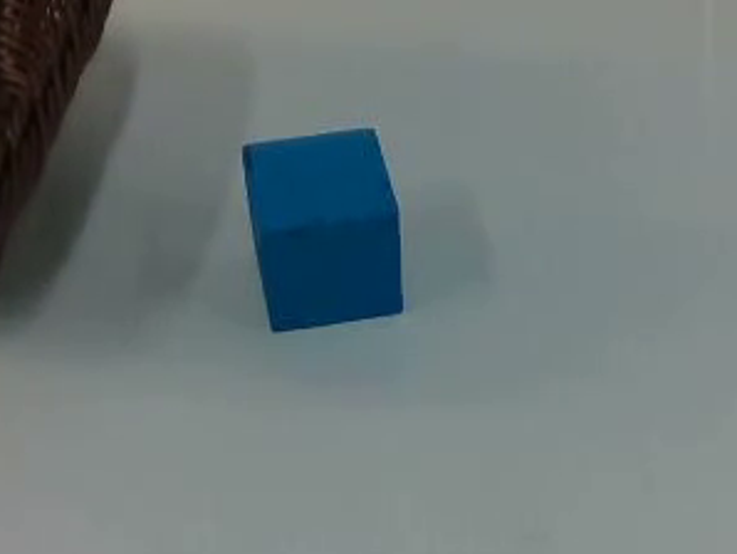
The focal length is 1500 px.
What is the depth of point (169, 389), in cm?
53.1
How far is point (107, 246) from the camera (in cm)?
58.0
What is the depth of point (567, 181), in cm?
60.1
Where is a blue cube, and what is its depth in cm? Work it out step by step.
Pixel: (325, 206)
Edge pixels: (313, 137), (340, 320)
Size in the image = √((340 - 313)² + (320 - 137)²) = 185 px
Real size ≈ 6.6 cm
Distance = focal length × real size / size in the image = 1500 × 6.6 / 185 = 53.5 cm
